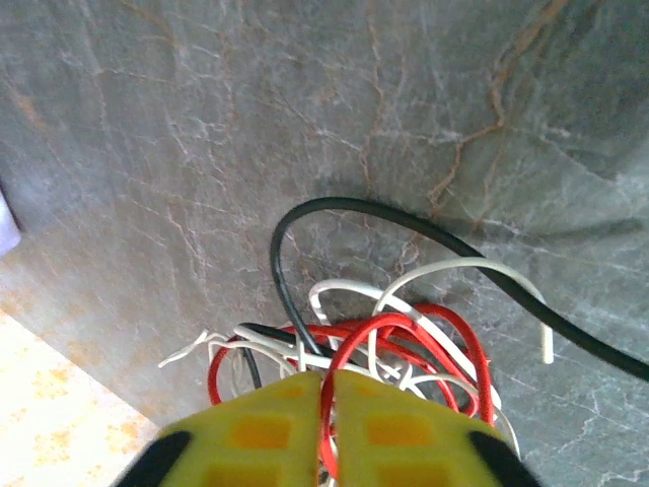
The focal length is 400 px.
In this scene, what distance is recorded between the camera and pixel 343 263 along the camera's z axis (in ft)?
0.408

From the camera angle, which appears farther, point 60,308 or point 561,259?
point 60,308

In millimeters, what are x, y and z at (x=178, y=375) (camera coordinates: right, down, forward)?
(-121, 110, 320)

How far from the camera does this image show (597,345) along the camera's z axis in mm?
93

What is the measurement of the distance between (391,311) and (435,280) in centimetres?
1.7

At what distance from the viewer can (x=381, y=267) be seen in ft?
0.383

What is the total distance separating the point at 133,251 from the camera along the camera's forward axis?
19.9 cm

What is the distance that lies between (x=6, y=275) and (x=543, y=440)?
1.569ft

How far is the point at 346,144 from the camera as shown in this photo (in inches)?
3.74

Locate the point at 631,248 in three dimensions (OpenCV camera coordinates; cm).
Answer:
(6.0, 0.2, 7.8)

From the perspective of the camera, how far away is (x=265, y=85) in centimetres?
9.5

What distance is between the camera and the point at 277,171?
0.112 meters

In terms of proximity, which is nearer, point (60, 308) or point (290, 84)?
point (290, 84)

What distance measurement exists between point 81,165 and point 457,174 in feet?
0.513

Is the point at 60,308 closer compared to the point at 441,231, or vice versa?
the point at 441,231

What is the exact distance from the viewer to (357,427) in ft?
0.214

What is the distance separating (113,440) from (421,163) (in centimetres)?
72.1

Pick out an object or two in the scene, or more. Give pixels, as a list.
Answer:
- red strand (342, 355)
